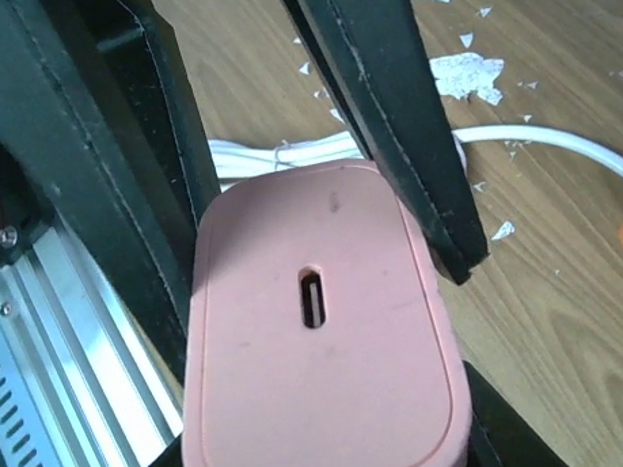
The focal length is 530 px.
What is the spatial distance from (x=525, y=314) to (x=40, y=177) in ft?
0.79

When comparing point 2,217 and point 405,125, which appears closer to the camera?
point 405,125

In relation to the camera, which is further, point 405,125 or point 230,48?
point 230,48

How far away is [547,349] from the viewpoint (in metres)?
0.25

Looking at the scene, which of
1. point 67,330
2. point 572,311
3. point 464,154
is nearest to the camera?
point 572,311

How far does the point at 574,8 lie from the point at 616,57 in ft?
0.12

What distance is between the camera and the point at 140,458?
0.33 meters

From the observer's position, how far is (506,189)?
26.4cm

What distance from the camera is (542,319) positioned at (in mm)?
250

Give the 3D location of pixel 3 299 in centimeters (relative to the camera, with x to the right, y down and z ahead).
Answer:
(-21.6, 4.6, 39.2)

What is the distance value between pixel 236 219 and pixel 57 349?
0.35 m

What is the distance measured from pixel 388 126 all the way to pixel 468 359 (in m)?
0.23

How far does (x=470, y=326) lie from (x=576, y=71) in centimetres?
14.1

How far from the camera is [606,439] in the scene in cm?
23.4

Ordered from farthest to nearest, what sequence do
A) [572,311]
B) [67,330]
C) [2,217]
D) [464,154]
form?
[2,217] → [67,330] → [464,154] → [572,311]

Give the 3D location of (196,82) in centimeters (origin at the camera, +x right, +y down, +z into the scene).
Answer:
(-7.5, -10.0, 35.2)

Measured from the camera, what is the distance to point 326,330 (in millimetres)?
55

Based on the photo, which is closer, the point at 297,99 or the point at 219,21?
the point at 297,99

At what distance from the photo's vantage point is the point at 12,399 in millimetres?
377

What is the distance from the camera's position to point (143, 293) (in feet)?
0.21

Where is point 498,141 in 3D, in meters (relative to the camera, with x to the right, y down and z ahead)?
(0.098, -0.048, 0.268)

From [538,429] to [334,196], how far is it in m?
0.23

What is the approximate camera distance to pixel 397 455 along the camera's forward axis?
0.151ft
